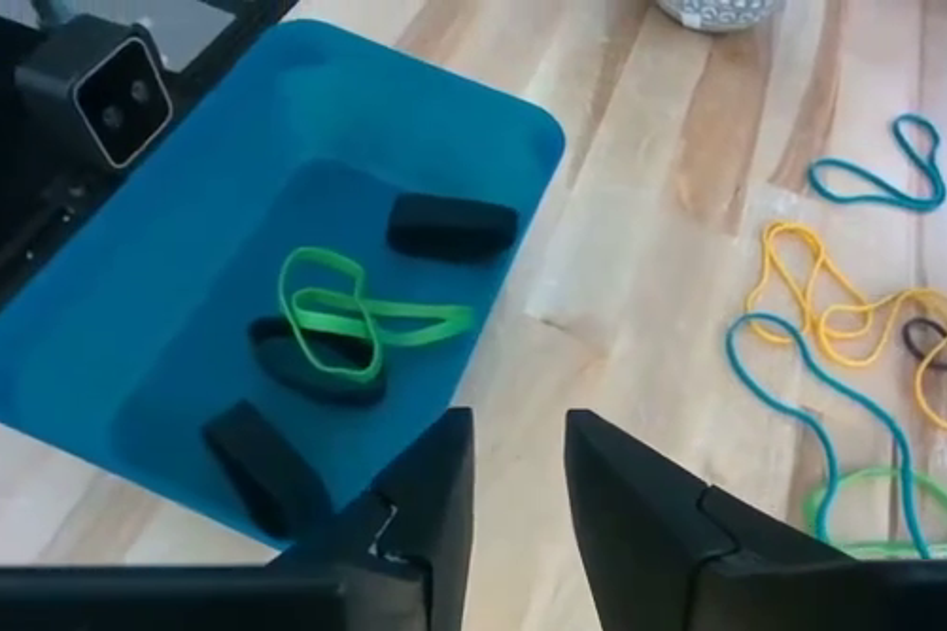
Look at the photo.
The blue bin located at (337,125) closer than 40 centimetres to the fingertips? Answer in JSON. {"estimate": true}
